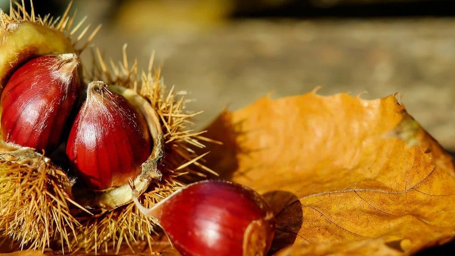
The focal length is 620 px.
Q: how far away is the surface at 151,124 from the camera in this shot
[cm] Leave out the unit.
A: 18.9
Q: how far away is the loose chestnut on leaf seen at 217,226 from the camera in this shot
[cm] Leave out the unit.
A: 15.0
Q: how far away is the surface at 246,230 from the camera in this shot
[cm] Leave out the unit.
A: 14.8
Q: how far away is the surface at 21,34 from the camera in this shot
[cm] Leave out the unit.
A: 17.9
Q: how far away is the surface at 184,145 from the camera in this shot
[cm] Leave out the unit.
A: 19.9
